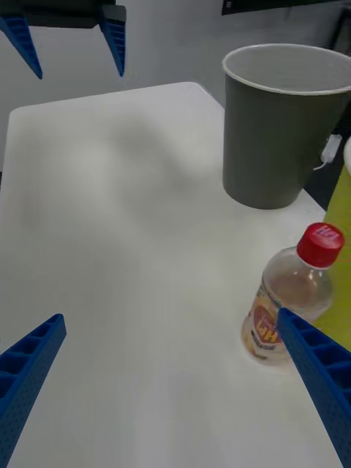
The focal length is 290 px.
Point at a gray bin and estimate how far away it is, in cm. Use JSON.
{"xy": [281, 124], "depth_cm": 41.2}
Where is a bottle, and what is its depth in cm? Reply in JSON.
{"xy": [292, 300], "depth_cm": 25.6}
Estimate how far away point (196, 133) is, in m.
0.752
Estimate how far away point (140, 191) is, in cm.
59.7
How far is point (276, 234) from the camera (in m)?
0.515
